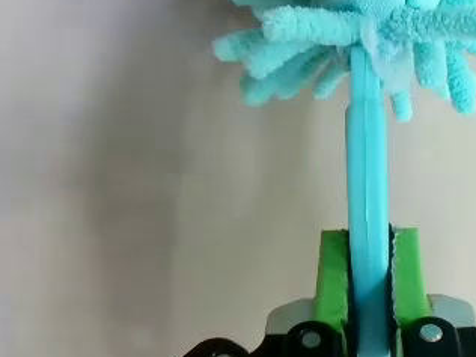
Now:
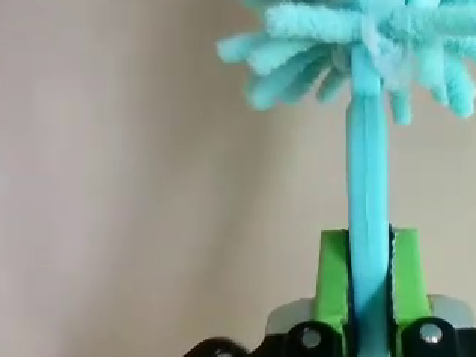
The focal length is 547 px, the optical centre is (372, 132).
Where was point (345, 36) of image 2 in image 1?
moved
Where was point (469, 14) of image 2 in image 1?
moved
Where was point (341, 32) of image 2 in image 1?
moved
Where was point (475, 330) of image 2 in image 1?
on the gripper
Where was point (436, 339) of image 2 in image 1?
on the gripper
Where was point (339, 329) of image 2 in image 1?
on the gripper
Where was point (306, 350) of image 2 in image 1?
on the gripper
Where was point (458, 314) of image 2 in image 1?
on the gripper
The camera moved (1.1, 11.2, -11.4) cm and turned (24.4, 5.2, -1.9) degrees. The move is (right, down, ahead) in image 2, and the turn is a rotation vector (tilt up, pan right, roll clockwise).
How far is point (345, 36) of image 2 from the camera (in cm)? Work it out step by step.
Match in image 1: it moved, so can't triangulate
Depth ≈ 11.6 cm
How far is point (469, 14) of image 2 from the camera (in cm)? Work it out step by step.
Match in image 1: it moved, so can't triangulate
Depth ≈ 12.2 cm
